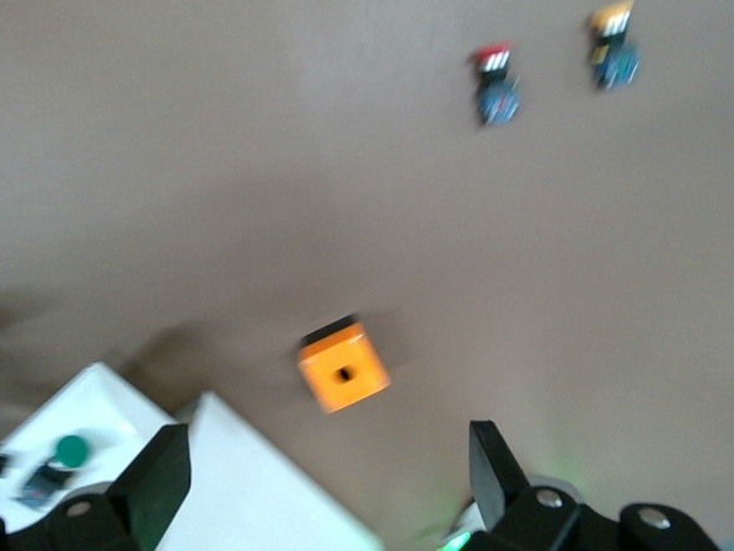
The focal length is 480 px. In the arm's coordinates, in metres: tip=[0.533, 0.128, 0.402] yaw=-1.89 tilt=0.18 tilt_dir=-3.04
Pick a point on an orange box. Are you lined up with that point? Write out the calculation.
Orange box: at (339, 365)
Going straight down, the gripper lands at: (321, 213)
Offset right in the image ≈ 0.015 m
Offset up in the image ≈ -0.164 m
Image right, in the arm's axes = (cos(yaw), sin(yaw)) = (cos(-1.89), sin(-1.89)) = (-0.314, -0.949)
Image up, in the arm's axes = (-sin(yaw), cos(yaw)) = (0.949, -0.314)
Move = offset right × image right + offset up × image up = 0.015 × (-0.314, -0.949) + (-0.164) × (0.949, -0.314) = (-0.160, 0.037) m
Goal = tip + move = (0.533, 0.128) + (-0.160, 0.037) = (0.373, 0.165) m
Distance to move = √((-0.160)² + 0.037²) = 0.164 m
Lined up (within 0.02 m)? 0.164 ≥ 0.02, so no
